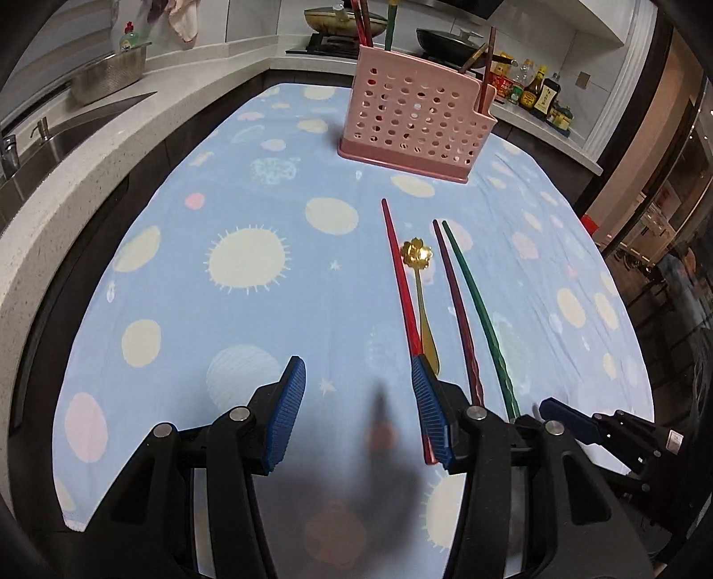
Say whether the point at (477, 447) is located less than 110 mm from the camera that shot this. (Y/N)
Answer:
Y
Distance of the point at (198, 247) from the lens (mm)? A rough figure will do.
Answer:
~192 mm
What's the spatial distance between the point at (463, 218) and the point at (200, 369) (mm)? A rough figure will do.
Answer:
~288 mm
